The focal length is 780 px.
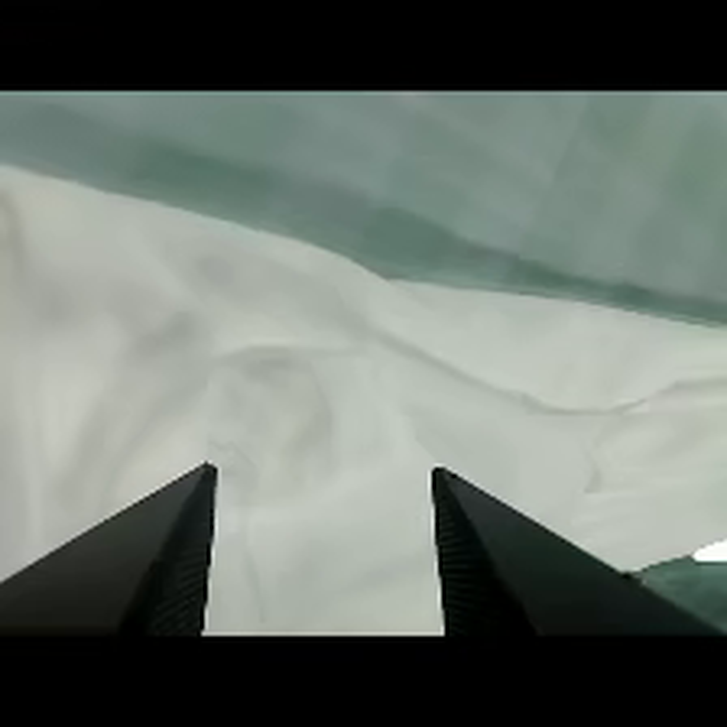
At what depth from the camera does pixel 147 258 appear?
20.3 cm

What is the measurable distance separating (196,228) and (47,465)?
0.076 metres

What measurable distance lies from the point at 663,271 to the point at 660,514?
19.2cm

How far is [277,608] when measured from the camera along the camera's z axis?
301 millimetres

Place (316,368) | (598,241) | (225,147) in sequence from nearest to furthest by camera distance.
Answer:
1. (225,147)
2. (316,368)
3. (598,241)

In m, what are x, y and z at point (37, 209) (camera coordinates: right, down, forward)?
(-0.069, -0.038, 0.179)

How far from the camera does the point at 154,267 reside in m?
0.205

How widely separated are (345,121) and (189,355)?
0.263 feet

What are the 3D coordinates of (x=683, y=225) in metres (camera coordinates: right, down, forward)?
(0.163, -0.071, 0.368)

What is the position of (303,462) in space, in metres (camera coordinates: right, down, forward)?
(-0.012, 0.030, 0.274)

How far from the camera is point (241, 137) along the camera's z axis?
0.203 meters

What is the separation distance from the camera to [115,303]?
20.3cm

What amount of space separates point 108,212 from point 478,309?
15.6cm

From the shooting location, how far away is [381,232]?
9.89 inches

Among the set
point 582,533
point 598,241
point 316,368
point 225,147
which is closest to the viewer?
point 225,147

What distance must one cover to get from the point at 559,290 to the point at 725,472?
292 mm

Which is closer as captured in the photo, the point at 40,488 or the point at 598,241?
the point at 40,488

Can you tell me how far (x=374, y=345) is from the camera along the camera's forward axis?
271mm

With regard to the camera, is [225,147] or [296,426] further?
[296,426]

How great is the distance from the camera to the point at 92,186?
18.7 centimetres

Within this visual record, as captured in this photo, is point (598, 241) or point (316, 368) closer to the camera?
point (316, 368)

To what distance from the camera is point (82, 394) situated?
0.210 metres

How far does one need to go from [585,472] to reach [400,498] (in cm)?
13.8
